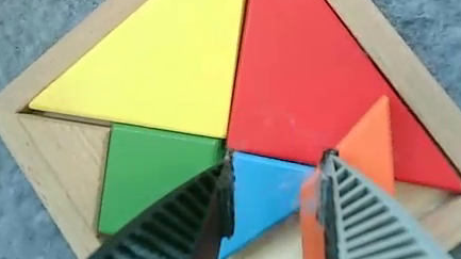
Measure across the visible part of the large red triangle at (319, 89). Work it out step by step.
Physical size ≈ 4.5 cm
Edge pixels: (242, 150), (366, 54)
Apparent size = √((366 - 242)² + (150 - 54)²) = 157 px
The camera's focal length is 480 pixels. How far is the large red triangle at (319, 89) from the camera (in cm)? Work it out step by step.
Depth = focal length · physical size / apparent size = 480 · 4.5 / 157 = 13.8 cm
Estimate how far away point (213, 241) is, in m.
0.11
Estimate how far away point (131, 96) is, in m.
0.15
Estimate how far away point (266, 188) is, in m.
0.14
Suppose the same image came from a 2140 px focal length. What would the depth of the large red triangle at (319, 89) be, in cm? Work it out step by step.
Depth = focal length · physical size / apparent size = 2140 · 4.5 / 157 = 61.3 cm
